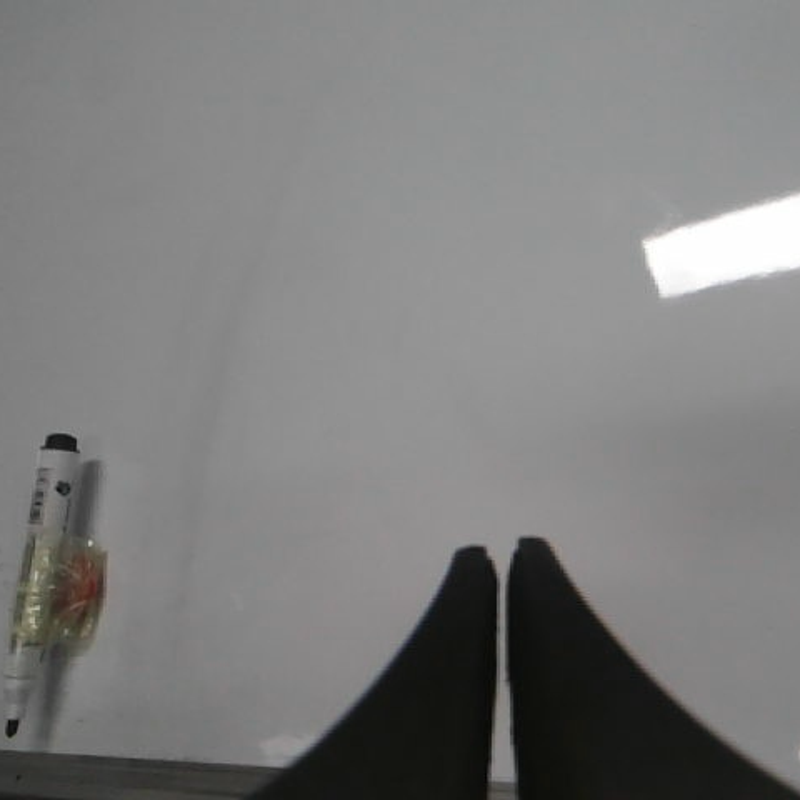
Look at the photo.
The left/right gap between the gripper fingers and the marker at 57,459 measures 18.8 centimeters left.
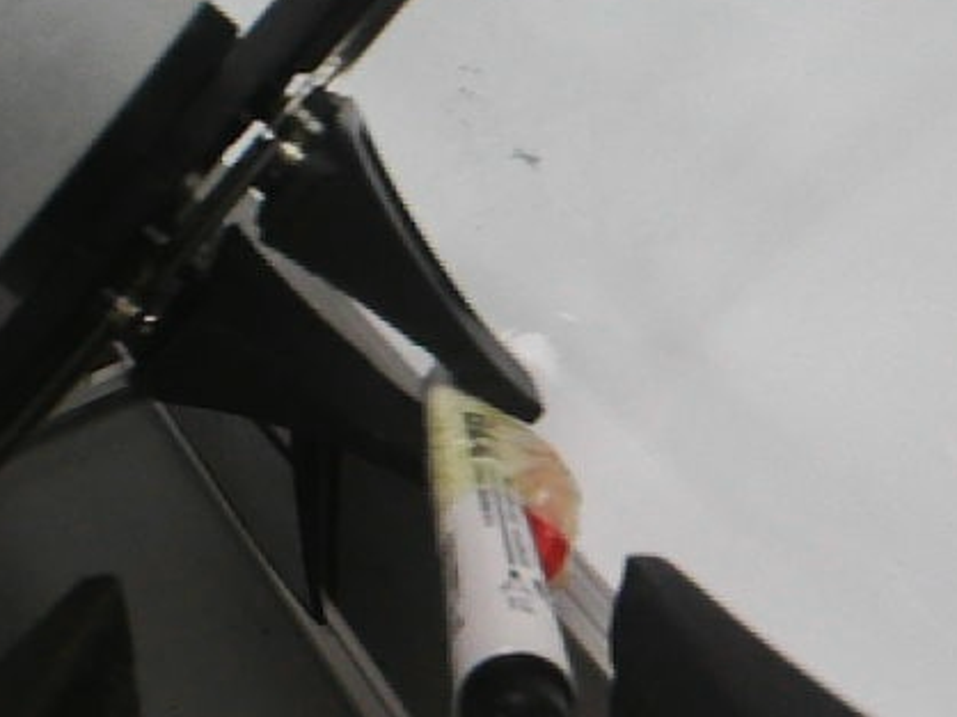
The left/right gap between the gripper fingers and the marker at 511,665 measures 1.7 centimeters right.
